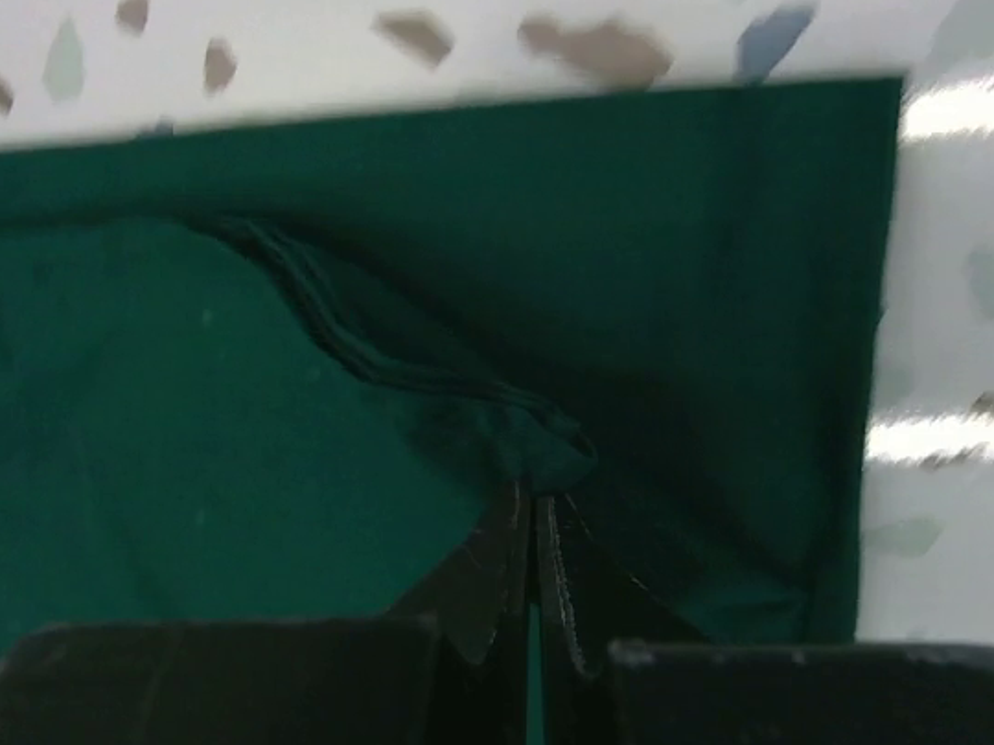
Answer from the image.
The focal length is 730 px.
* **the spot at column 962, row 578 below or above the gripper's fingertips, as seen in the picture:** below
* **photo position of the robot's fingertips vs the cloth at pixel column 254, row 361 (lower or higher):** lower
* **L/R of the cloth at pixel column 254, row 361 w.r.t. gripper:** left
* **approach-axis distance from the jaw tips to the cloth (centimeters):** 5
